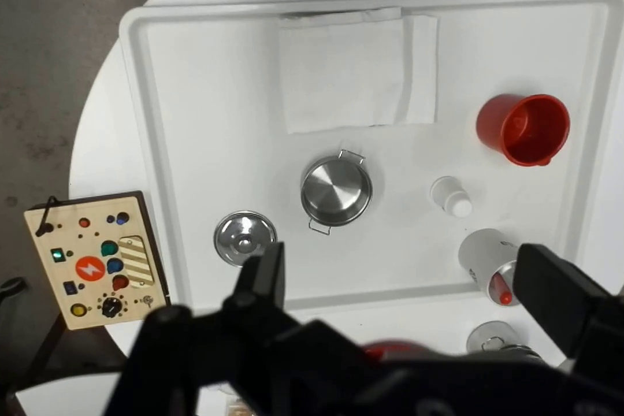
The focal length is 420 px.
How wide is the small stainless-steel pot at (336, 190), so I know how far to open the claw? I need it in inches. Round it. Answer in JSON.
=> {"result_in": 4}
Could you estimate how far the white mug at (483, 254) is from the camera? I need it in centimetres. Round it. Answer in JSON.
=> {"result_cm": 60}
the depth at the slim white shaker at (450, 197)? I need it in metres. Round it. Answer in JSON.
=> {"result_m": 0.58}
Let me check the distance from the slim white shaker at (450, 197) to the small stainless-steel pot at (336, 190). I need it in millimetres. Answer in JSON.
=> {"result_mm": 158}
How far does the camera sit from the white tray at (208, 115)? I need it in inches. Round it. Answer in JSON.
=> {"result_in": 22}
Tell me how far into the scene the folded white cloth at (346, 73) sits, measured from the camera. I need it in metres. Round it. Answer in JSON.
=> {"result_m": 0.55}
